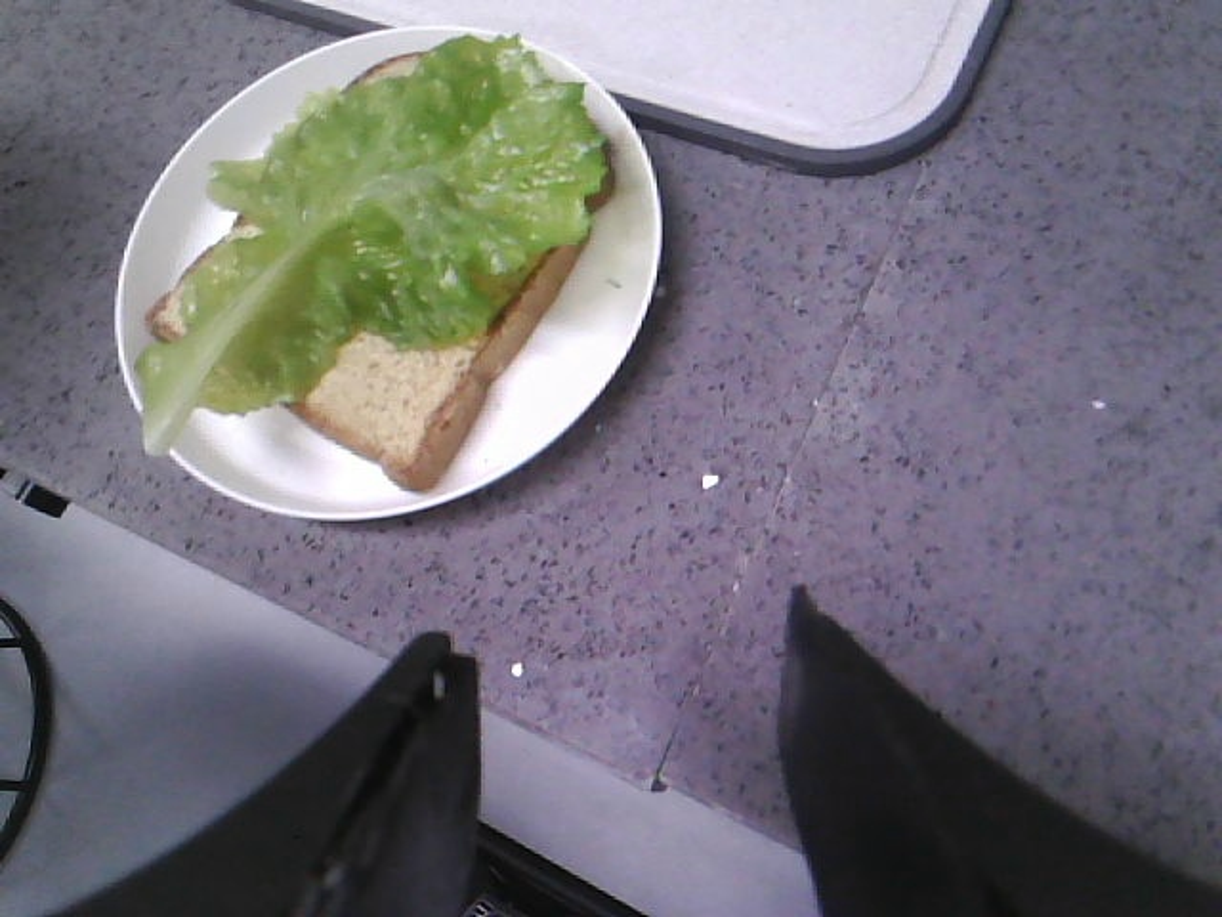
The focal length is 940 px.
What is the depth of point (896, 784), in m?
0.08
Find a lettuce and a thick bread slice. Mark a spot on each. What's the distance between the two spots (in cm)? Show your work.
Lettuce: pixel (401, 209), depth ≈ 27.8 cm
Thick bread slice: pixel (388, 402), depth ≈ 28.7 cm
Difference across the image ≈ 5.7 cm
Depth difference = 28.7 - 27.8 = 0.9 cm
Straight-line distance = sqrt(difference across the image^2 + depth difference^2) = sqrt(5.7^2 + 0.9^2) = 5.8 cm
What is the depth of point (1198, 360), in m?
0.27
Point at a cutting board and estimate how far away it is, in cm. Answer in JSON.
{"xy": [825, 86], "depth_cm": 32.1}
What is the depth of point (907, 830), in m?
0.07
